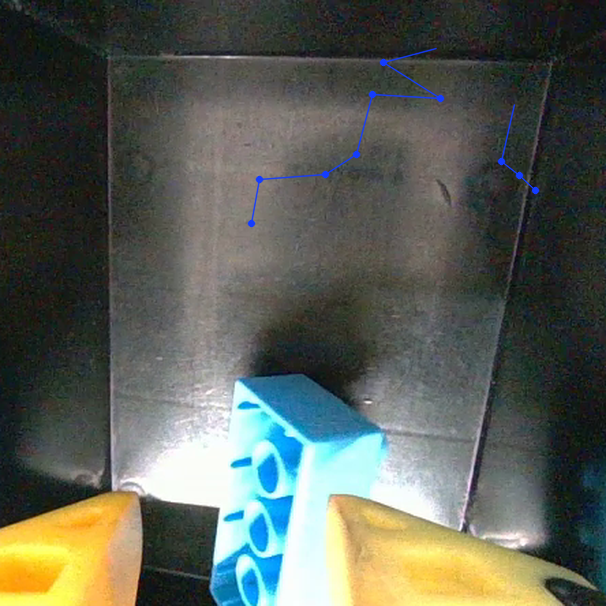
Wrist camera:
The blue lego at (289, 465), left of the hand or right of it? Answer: right
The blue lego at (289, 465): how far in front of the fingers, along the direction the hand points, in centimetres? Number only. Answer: 1.9
